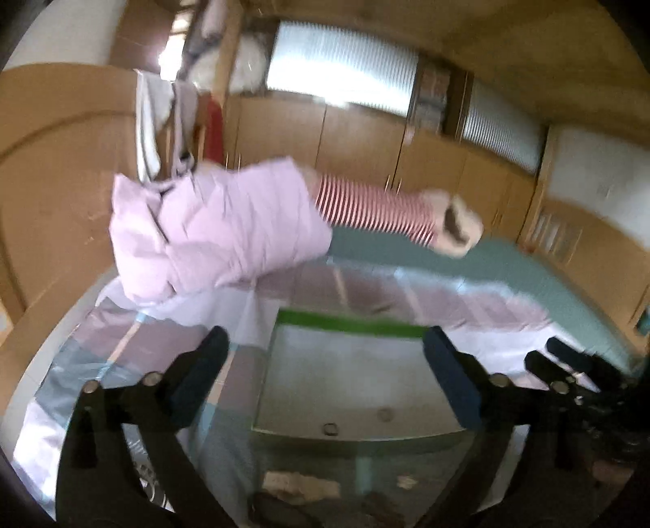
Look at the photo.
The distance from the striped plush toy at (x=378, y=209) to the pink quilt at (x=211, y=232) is 66.4 centimeters.
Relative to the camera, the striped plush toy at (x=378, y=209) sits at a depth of 95.3 centimeters.
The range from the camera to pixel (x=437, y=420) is 28.7 centimeters.
